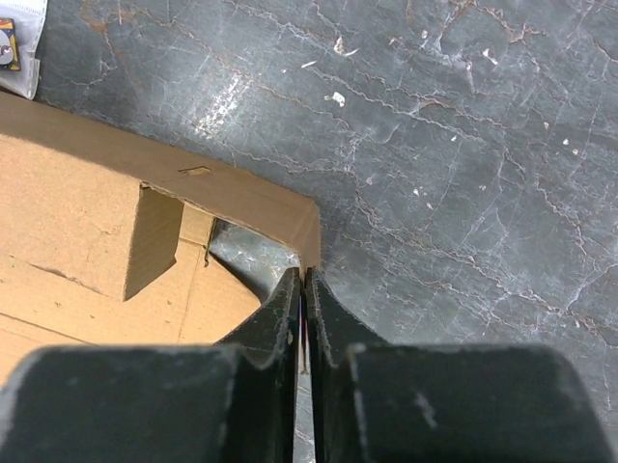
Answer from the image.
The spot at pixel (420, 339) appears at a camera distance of 22.3 cm.
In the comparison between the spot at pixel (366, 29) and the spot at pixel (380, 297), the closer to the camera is the spot at pixel (366, 29).
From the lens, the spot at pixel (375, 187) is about 20.5 cm away.
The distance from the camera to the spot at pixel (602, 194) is 19.3 cm.
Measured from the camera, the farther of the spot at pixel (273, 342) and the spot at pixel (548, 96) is the spot at pixel (548, 96).
